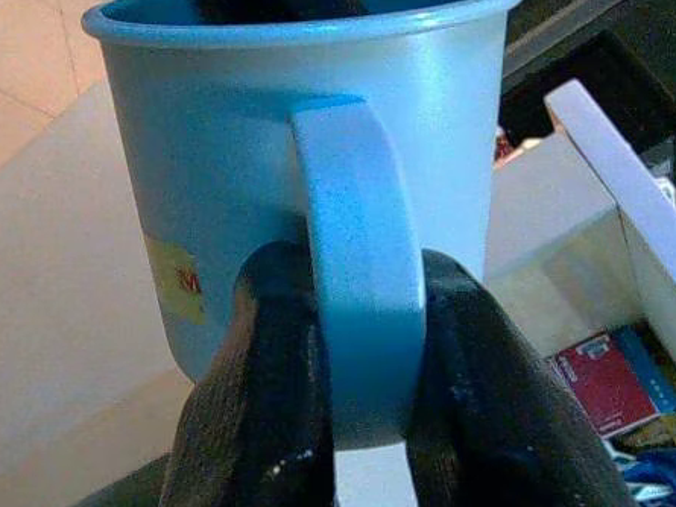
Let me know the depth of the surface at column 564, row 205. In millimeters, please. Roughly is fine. 554 mm
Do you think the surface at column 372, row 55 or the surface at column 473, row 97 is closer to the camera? the surface at column 372, row 55
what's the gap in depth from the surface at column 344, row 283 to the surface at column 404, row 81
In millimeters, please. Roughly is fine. 23 mm
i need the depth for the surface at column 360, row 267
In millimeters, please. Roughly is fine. 70 mm
